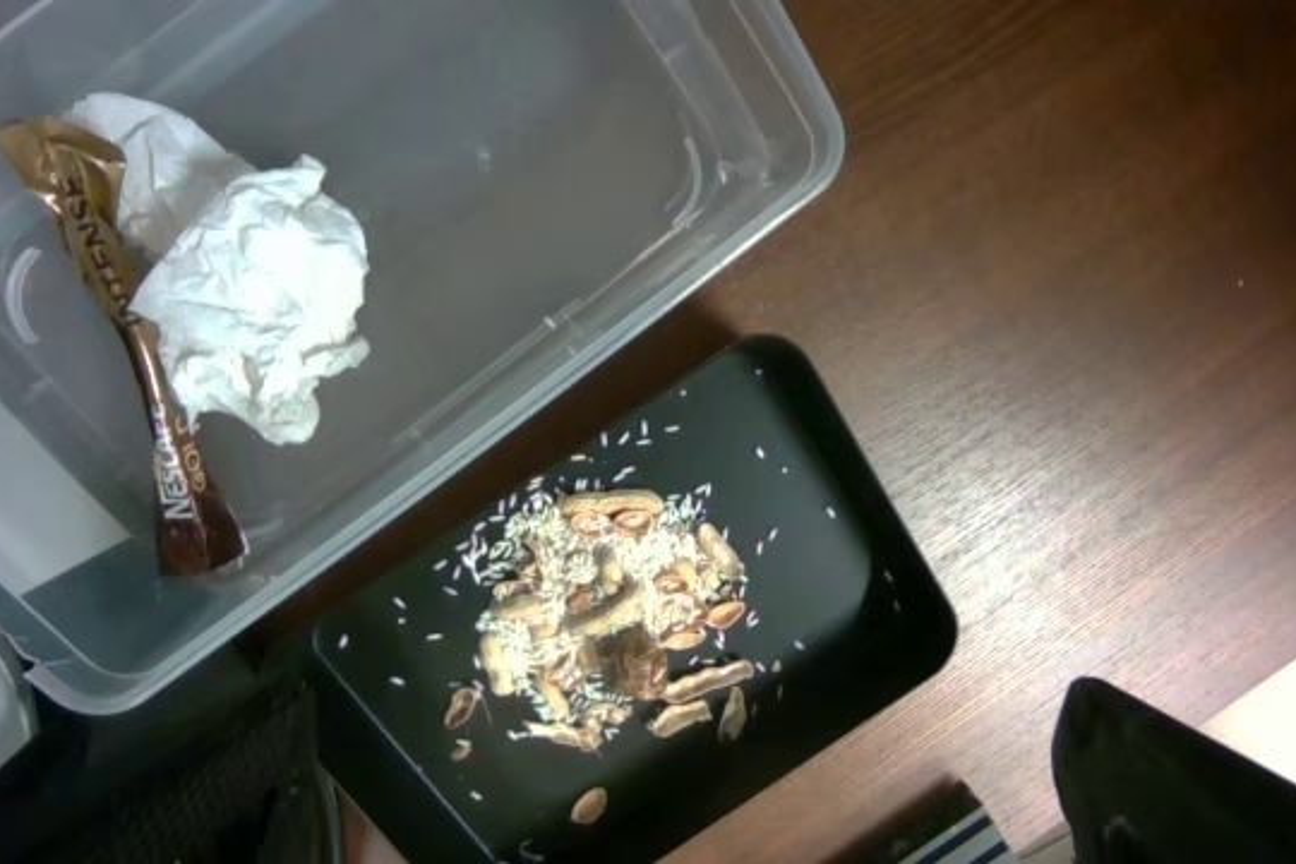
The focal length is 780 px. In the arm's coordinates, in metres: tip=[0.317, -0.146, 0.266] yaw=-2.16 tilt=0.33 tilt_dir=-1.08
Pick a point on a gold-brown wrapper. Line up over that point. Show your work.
Gold-brown wrapper: pixel (70, 164)
Going straight down, the gripper lands at: (589, 420)
Offset right in the image ≈ -0.182 m
Offset up in the image ≈ 0.099 m
Image right, in the arm's axes = (cos(yaw), sin(yaw)) = (cos(-2.16), sin(-2.16)) = (-0.556, -0.831)
Image up, in the arm's axes = (-sin(yaw), cos(yaw)) = (0.831, -0.556)
Move = offset right × image right + offset up × image up = -0.182 × (-0.556, -0.831) + 0.099 × (0.831, -0.556) = (0.183, 0.096) m
New position = tip + move = (0.317, -0.146) + (0.183, 0.096) = (0.500, -0.050) m
Length of the move = √(0.183² + 0.096²) = 0.207 m
Already lined up (within 0.02 m)? 0.207 ≥ 0.02, so no
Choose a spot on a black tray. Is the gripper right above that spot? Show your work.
Black tray: pixel (843, 598)
Going straight down, the gripper lands at: (589, 420)
Offset right in the image ≈ 0.128 m
Offset up in the image ≈ -0.094 m
Image right, in the arm's axes = (cos(yaw), sin(yaw)) = (cos(-2.16), sin(-2.16)) = (-0.556, -0.831)
Image up, in the arm's axes = (-sin(yaw), cos(yaw)) = (0.831, -0.556)
Move = offset right × image right + offset up × image up = 0.128 × (-0.556, -0.831) + (-0.094) × (0.831, -0.556) = (-0.149, -0.054) m
New position = tip + move = (0.317, -0.146) + (-0.149, -0.054) = (0.168, -0.200) m
Length of the move = √((-0.149)² + (-0.054)²) = 0.158 m
Lined up (within 0.02 m)? 0.158 ≥ 0.02, so no
